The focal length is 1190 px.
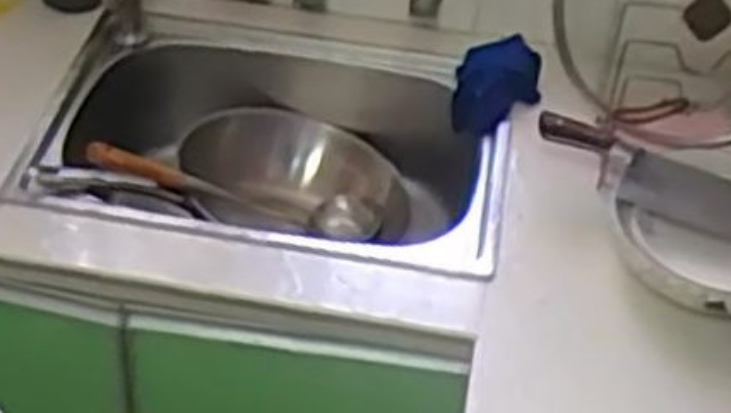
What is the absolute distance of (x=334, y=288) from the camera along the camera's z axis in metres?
1.266

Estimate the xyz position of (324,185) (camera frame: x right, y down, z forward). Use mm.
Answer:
(-57, -28, 1649)

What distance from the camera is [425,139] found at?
5.326 ft

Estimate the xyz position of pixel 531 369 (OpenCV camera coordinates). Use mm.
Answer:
(167, 164, 1196)

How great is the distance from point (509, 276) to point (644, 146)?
0.238m

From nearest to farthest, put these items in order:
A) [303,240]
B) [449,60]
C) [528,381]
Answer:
[528,381]
[303,240]
[449,60]

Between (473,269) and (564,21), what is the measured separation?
41.6 centimetres

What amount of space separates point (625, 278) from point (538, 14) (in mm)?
466

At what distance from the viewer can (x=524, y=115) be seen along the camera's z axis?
155.0 cm

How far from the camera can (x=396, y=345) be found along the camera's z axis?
1.264 meters

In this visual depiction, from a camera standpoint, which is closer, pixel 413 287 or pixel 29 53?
pixel 413 287

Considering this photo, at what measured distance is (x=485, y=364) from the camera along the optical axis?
120.4 cm

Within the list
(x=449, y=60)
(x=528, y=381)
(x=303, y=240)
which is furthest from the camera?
(x=449, y=60)

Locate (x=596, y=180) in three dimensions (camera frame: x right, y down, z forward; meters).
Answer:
(0.265, -0.029, 1.376)

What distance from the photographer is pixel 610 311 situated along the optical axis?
48.70 inches

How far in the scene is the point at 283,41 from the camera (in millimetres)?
1637

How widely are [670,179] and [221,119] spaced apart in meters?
0.613

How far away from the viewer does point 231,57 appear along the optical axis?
165.1cm

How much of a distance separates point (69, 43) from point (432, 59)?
0.509m

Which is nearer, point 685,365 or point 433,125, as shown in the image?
point 685,365

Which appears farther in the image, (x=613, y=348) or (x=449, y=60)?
(x=449, y=60)

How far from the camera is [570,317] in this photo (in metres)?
1.233

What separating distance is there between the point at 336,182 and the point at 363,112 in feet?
0.341
